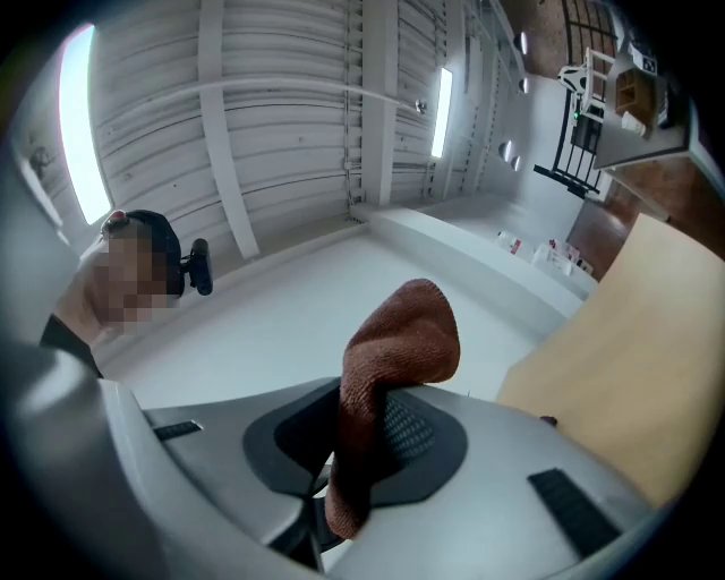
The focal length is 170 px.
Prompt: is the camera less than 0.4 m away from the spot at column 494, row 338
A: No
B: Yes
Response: A

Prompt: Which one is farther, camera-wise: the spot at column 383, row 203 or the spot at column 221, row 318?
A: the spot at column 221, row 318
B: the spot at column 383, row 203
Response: B

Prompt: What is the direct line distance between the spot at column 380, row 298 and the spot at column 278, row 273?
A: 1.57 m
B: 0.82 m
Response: B

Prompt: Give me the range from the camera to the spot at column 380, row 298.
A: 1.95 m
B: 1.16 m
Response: B

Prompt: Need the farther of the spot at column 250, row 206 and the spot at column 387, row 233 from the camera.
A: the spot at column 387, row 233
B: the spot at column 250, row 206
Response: A

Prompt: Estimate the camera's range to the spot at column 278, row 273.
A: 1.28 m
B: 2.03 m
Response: A

